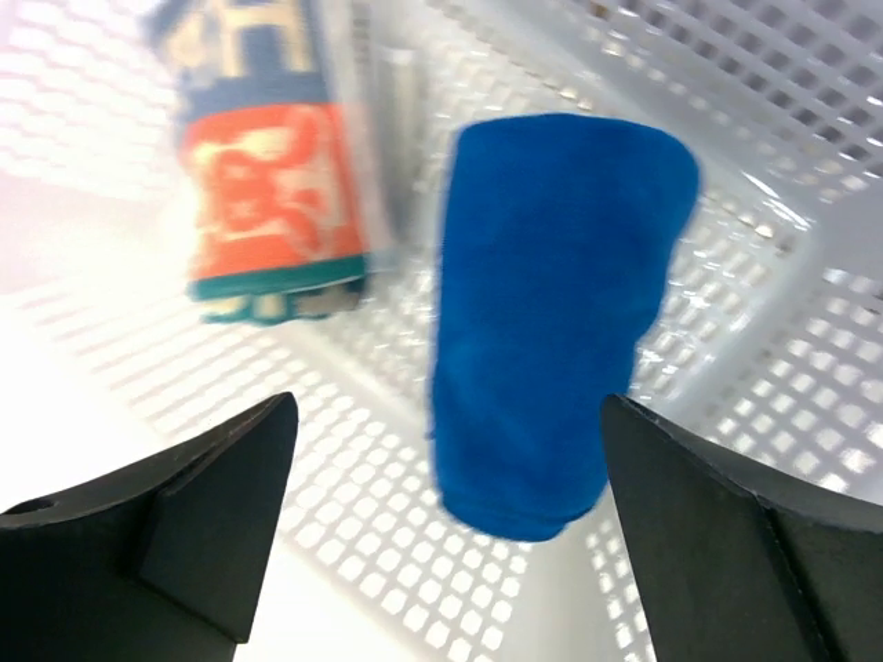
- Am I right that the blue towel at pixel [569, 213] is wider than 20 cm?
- Nope
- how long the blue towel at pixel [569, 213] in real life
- 17.7 cm
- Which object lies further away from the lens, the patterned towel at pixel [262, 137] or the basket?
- The basket
